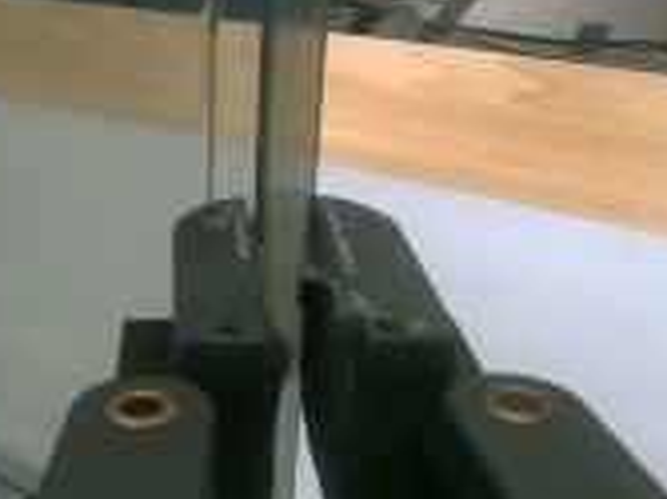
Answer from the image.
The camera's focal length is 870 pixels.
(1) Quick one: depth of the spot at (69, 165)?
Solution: 152 mm
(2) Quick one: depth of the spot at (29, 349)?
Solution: 164 mm
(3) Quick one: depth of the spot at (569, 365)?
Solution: 214 mm
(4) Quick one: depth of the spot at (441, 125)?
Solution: 320 mm
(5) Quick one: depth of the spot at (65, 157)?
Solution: 152 mm
